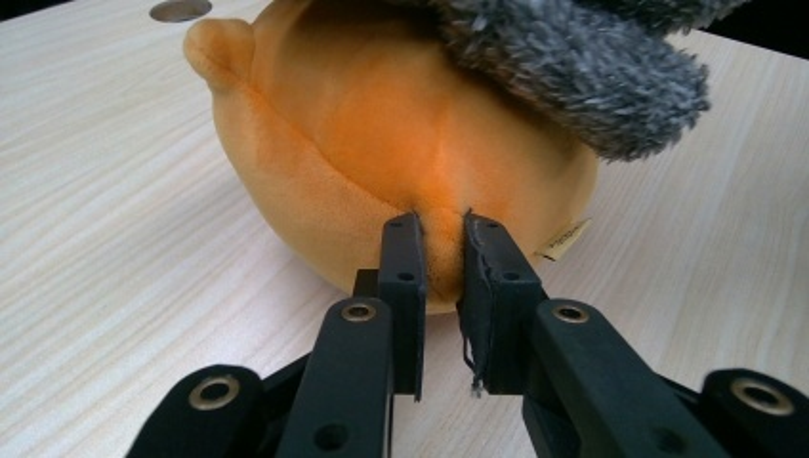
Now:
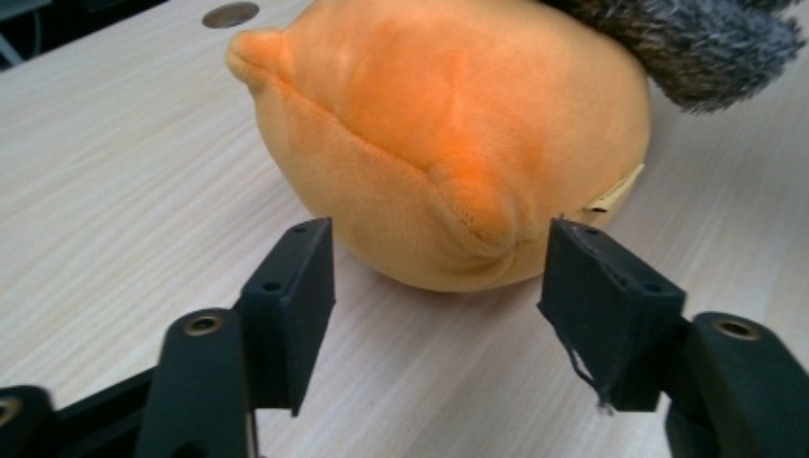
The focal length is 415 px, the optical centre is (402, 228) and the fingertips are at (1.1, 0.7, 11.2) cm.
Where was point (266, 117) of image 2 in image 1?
[228, 123]
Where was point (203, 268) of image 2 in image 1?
[140, 268]
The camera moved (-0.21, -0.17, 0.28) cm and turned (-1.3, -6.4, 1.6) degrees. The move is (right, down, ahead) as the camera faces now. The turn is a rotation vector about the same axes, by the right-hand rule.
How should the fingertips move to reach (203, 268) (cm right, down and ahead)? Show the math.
Match in image 1: (140, 268)
Lens distortion: small
Without the rotation = (140, 268) rotated by (1.3, 6.4, -1.6) degrees = (202, 263)
Parallax in y = 263 - 268 = -5 px, too small to triangulate
Estimated depth ≈ 18.7 cm
Right of the camera = (x - centre x) * depth / focal length = (203 - 402) * 18.7 / 415 = -9.0 cm
Down from the camera = (y - centre y) * depth / focal length = (268 - 228) * 18.7 / 415 = 1.8 cm
Offset = (right, down, depth) - fingertips = (-9.0, 1.8, 18.7) - (1.1, 0.7, 11.2) = (-10.1, 1.1, 7.5) cm
Between the fingers? no
